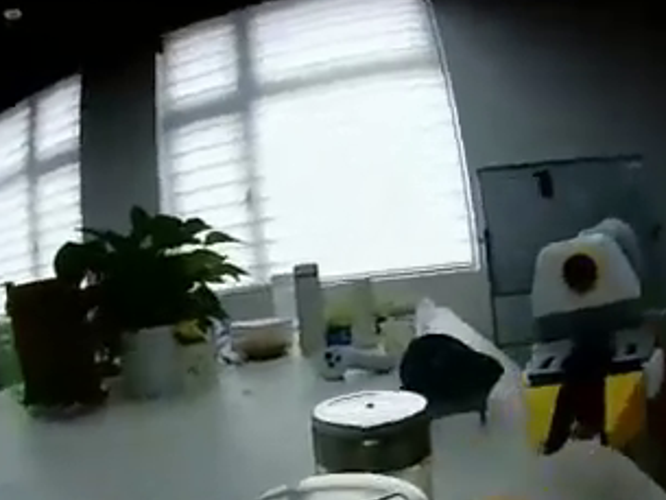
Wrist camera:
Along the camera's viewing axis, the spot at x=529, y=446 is 392 millimeters out.
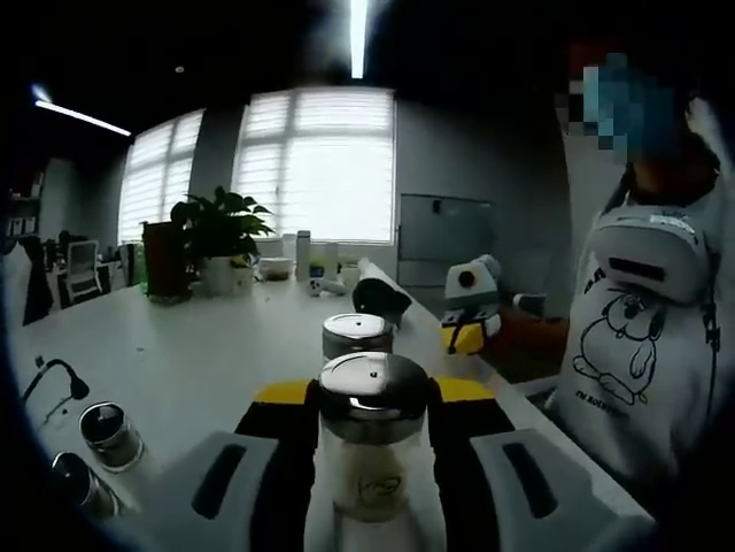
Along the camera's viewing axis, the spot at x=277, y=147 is 2207 millimeters out.
